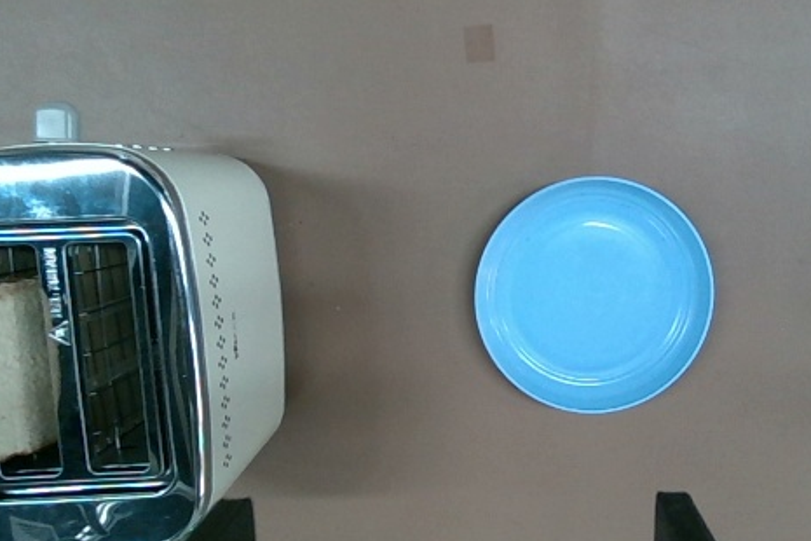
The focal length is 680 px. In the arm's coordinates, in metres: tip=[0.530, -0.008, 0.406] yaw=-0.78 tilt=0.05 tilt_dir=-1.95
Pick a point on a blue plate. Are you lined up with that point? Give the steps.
Blue plate: at (595, 278)
Where the gripper would land: (481, 268)
Error right in the image ≈ 0.096 m
Error up in the image ≈ -0.013 m
Image right, in the arm's axes = (cos(yaw), sin(yaw)) = (cos(-0.78), sin(-0.78)) = (0.711, -0.703)
Image up, in the arm's axes = (-sin(yaw), cos(yaw)) = (0.703, 0.711)
Move = error right · image right + error up · image up = 0.096 · (0.711, -0.703) + (-0.013) · (0.703, 0.711) = (0.059, -0.077) m
New position = tip + move = (0.530, -0.008) + (0.059, -0.077) = (0.589, -0.085) m
Distance to move = √(0.059² + (-0.077)²) = 0.097 m
Lined up (within 0.02 m)? 0.097 ≥ 0.02, so no
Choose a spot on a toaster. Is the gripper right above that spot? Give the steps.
Toaster: at (145, 243)
Where the gripper would land: (481, 268)
Error right in the image ≈ -0.191 m
Error up in the image ≈ 0.042 m
Image right, in the arm's axes = (cos(yaw), sin(yaw)) = (cos(-0.78), sin(-0.78)) = (0.711, -0.703)
Image up, in the arm's axes = (-sin(yaw), cos(yaw)) = (0.703, 0.711)
Move = error right · image right + error up · image up = -0.191 · (0.711, -0.703) + 0.042 · (0.703, 0.711) = (-0.106, 0.164) m
New position = tip + move = (0.530, -0.008) + (-0.106, 0.164) = (0.424, 0.156) m
Distance to move = √((-0.106)² + 0.164²) = 0.195 m
Lined up (within 0.02 m)? 0.195 ≥ 0.02, so no
